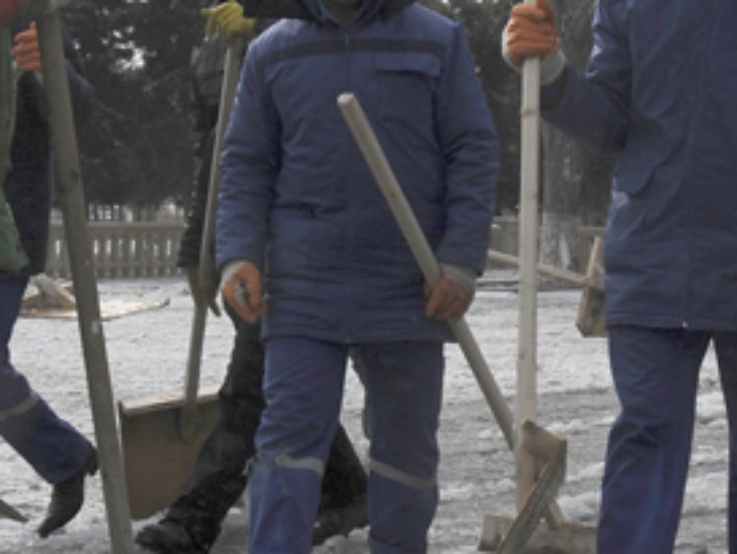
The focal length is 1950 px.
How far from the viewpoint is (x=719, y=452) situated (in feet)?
27.3

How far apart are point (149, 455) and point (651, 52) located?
2686mm

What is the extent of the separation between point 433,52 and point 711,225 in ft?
4.17

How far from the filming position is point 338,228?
16.8ft

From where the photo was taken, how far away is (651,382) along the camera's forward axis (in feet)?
13.9

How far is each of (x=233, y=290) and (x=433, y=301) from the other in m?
0.52

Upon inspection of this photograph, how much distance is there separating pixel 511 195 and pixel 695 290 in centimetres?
4395

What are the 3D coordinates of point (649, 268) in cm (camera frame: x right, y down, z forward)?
(62, -2, 428)

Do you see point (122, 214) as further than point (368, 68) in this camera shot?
Yes

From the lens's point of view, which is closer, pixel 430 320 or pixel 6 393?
pixel 430 320

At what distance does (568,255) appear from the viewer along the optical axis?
3114 cm

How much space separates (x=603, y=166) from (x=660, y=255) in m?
38.2

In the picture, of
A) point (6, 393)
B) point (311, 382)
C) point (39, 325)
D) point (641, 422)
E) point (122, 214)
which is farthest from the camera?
point (122, 214)

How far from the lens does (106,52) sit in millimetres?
46026

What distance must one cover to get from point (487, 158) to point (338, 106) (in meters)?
0.49

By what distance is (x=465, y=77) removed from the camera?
5.34m

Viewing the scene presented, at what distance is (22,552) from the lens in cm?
617

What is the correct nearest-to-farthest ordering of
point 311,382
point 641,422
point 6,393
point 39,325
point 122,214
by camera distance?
point 641,422 → point 311,382 → point 6,393 → point 39,325 → point 122,214

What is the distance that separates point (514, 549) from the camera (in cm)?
448

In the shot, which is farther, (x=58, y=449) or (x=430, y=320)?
(x=58, y=449)

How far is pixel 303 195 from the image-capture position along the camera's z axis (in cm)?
517

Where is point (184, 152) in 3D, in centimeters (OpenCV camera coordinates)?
(-444, -304, 4821)

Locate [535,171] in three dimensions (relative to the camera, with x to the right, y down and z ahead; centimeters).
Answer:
(41, -26, 472)
